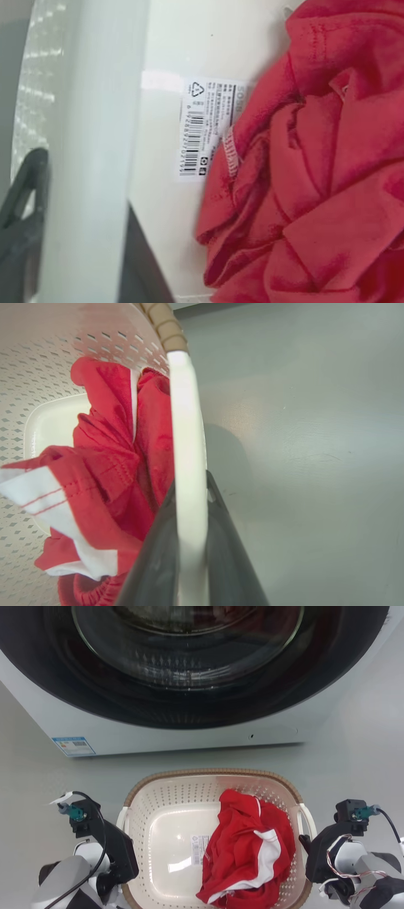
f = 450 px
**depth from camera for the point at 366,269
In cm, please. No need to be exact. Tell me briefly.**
Around 23 centimetres.

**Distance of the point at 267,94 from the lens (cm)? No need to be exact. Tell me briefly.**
26 centimetres or so.

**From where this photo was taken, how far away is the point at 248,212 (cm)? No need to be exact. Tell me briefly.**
Roughly 25 centimetres.

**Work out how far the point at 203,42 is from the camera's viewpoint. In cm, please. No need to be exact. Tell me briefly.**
Roughly 25 centimetres from the viewpoint.

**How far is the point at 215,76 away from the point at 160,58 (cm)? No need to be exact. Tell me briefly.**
Approximately 3 centimetres.

